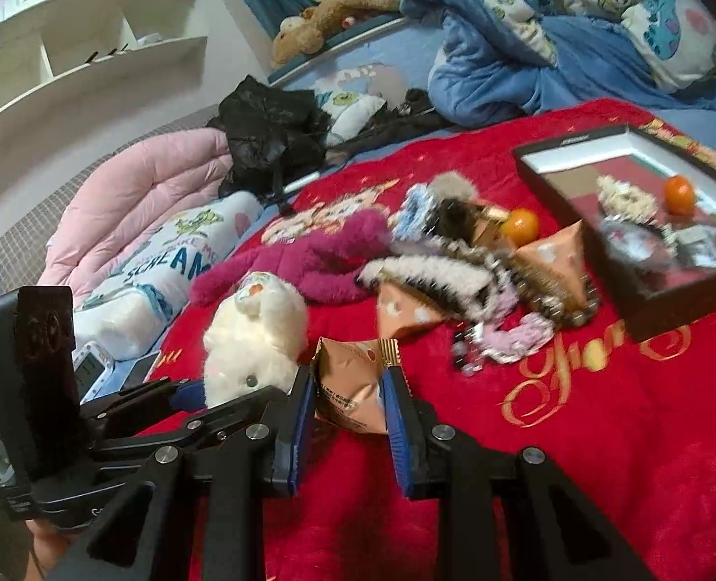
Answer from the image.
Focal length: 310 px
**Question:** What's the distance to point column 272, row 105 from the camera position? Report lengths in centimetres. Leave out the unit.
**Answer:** 106.1

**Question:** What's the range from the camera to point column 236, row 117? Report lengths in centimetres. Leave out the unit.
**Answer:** 98.9

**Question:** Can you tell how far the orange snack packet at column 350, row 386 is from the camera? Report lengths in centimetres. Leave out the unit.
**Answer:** 11.7

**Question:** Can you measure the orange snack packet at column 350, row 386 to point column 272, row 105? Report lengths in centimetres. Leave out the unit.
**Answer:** 129.1

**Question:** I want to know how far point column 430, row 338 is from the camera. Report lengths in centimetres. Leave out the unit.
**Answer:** 20.9

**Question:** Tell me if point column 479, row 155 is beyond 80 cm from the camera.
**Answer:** no

